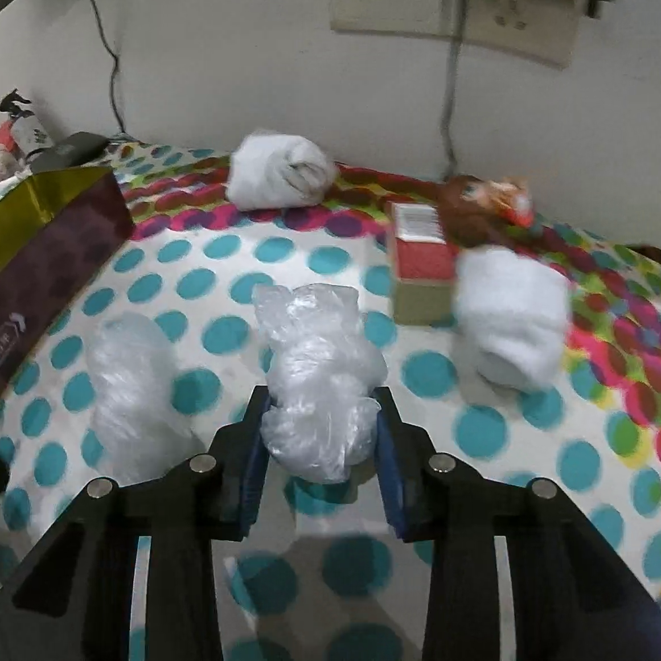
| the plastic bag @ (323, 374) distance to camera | 10.1 centimeters |
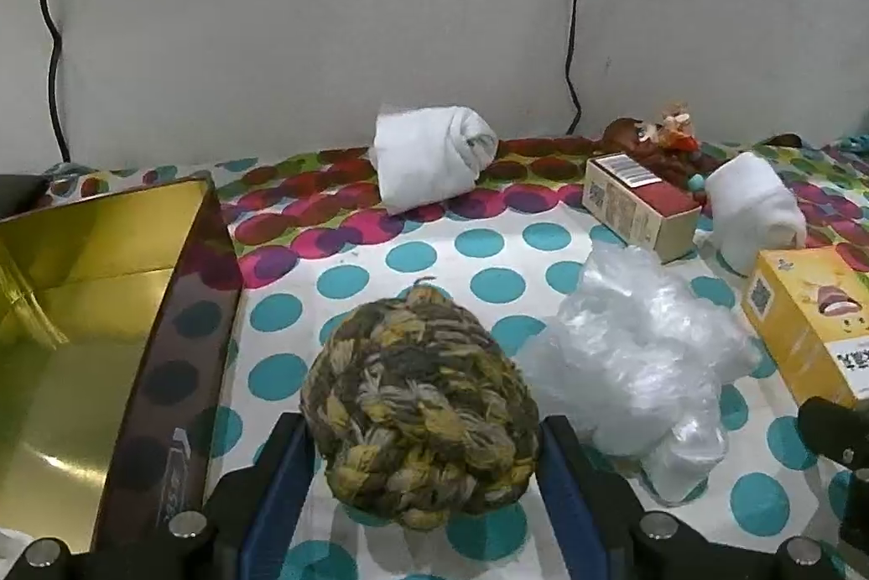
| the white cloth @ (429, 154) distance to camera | 25.0 centimeters |
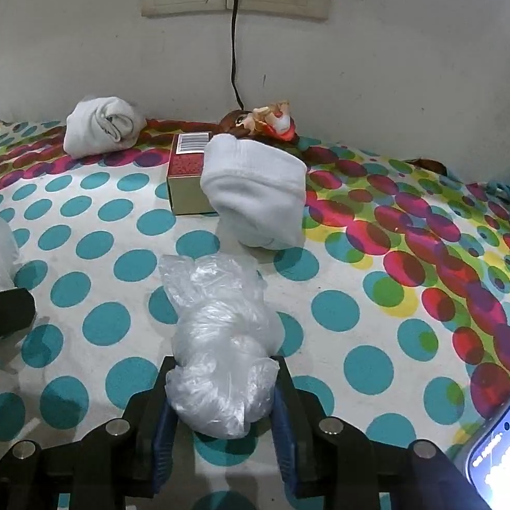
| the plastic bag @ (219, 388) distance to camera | 9.2 centimeters |
